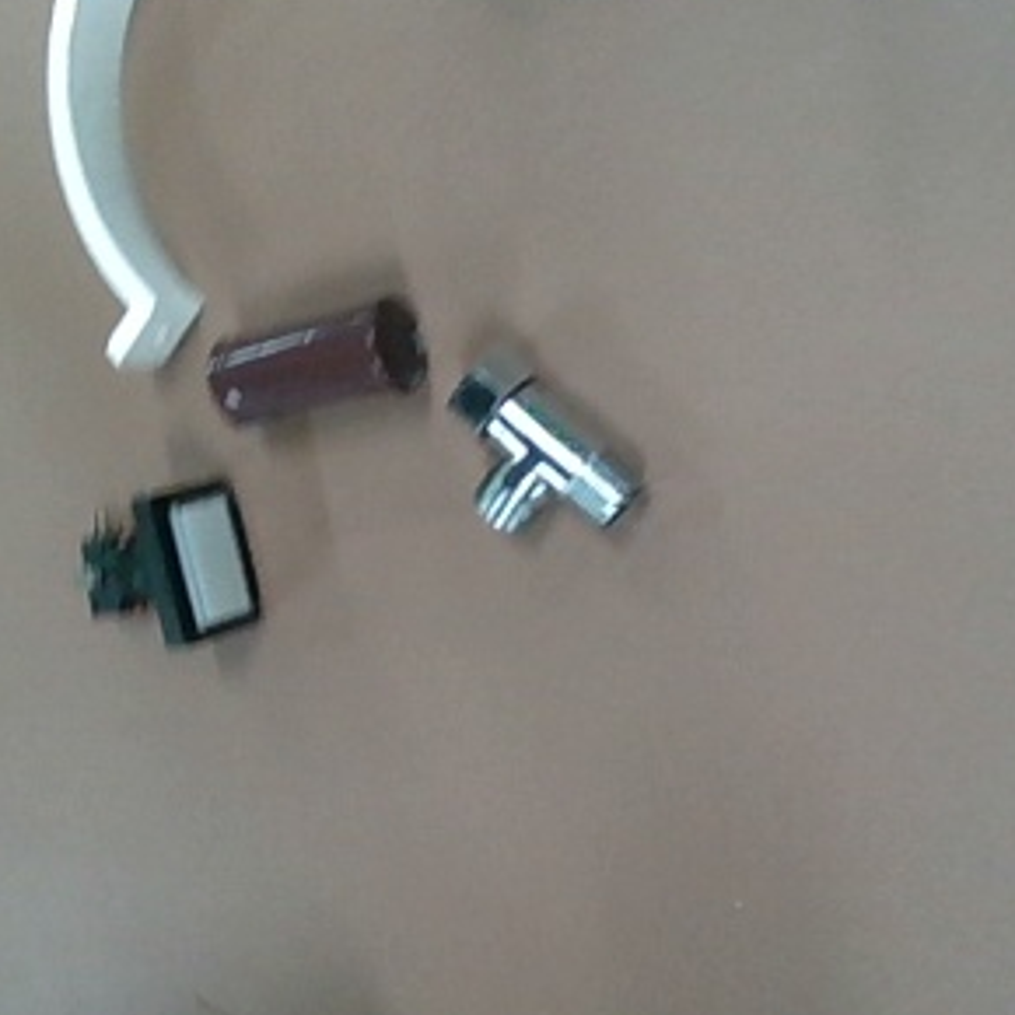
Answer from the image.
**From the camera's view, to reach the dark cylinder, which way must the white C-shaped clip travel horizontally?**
right

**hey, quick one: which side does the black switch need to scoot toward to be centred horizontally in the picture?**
right

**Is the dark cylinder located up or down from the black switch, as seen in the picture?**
up

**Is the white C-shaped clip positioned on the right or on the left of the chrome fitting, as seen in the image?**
left

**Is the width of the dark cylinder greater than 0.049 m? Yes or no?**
no

